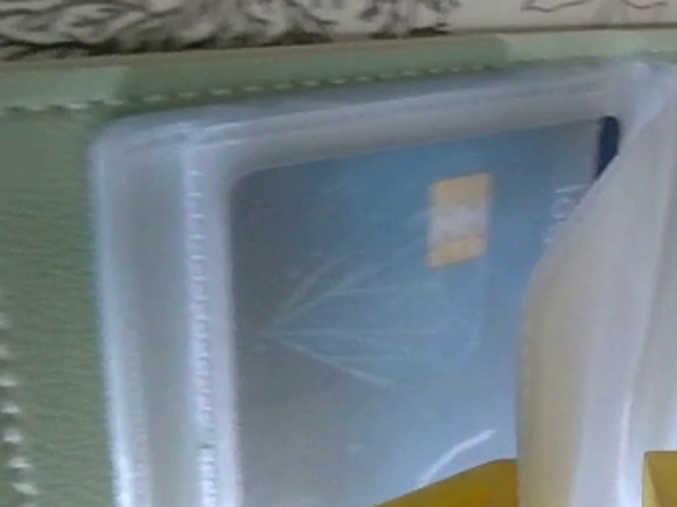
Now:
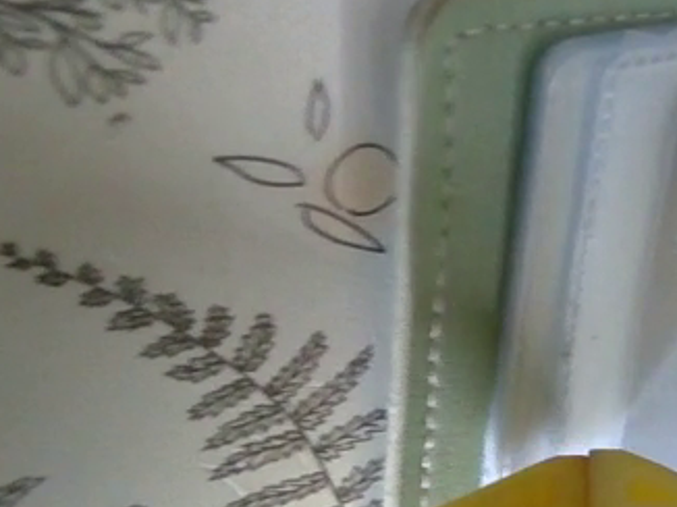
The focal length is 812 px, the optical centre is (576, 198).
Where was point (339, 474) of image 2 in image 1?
out of view
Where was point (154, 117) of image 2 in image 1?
out of view
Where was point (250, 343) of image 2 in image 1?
out of view
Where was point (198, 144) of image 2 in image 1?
out of view
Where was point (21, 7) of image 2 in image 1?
out of view
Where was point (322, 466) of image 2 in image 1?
out of view
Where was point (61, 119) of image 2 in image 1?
out of view
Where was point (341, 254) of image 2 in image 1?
out of view
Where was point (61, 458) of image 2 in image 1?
out of view
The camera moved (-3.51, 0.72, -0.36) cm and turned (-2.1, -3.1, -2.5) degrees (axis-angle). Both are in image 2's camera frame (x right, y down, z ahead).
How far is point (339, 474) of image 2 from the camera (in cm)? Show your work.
Match in image 1: out of view, so can't triangulate
Estimated depth ≈ 8.7 cm
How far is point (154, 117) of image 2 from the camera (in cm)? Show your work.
Match in image 1: out of view, so can't triangulate
Estimated depth ≈ 6.1 cm
